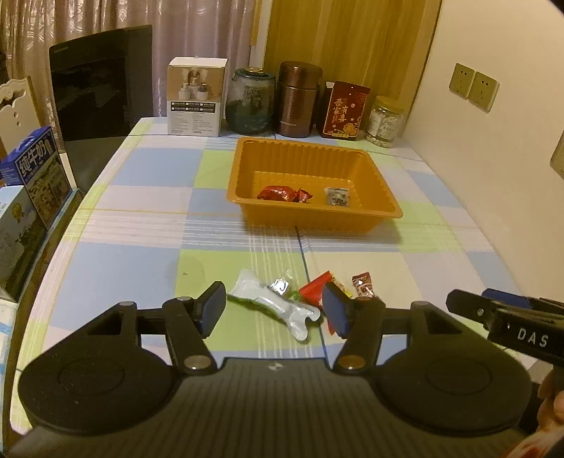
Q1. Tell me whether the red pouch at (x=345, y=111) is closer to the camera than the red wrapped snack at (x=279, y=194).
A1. no

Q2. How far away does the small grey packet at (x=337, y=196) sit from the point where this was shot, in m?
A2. It's 0.464 m away.

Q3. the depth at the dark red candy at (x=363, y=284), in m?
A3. 0.336 m.

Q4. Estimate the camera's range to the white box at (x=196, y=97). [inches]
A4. Maybe 21.3 in.

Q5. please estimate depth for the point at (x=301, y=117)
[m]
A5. It's about 0.644 m away.

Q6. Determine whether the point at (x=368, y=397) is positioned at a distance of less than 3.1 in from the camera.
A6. yes

